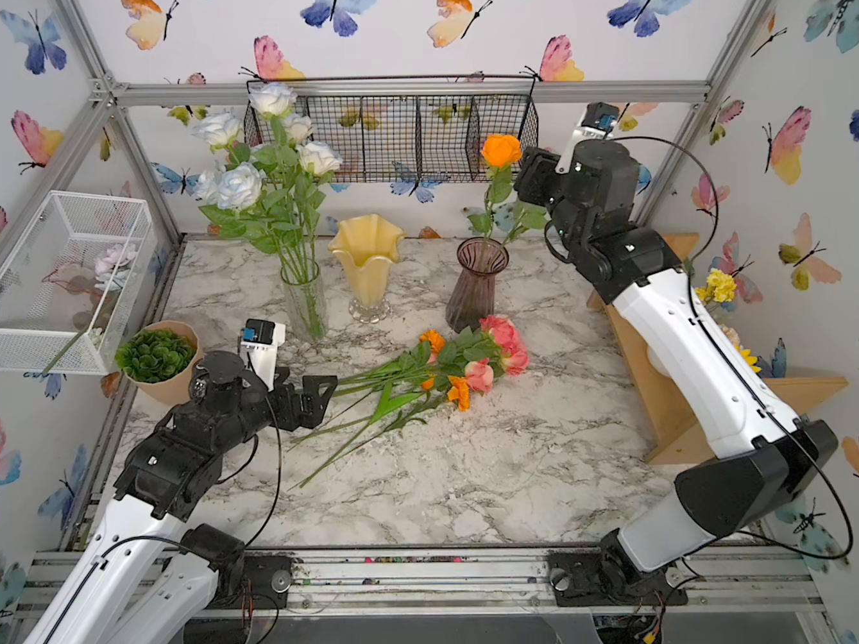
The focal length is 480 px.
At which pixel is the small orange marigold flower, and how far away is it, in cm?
(435, 338), 99.9 cm
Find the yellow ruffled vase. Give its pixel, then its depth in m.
(367, 245), 0.989 m
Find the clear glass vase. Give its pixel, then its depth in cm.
(300, 277), 94.6 cm
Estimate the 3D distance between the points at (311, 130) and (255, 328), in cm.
39.8
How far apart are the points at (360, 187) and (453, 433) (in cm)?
59.8
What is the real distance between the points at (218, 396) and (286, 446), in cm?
40.9
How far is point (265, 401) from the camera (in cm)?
58.9
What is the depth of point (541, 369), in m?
1.000
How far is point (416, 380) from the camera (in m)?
0.949
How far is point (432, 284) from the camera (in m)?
1.145
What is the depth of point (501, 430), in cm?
91.4
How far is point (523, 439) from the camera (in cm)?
90.4
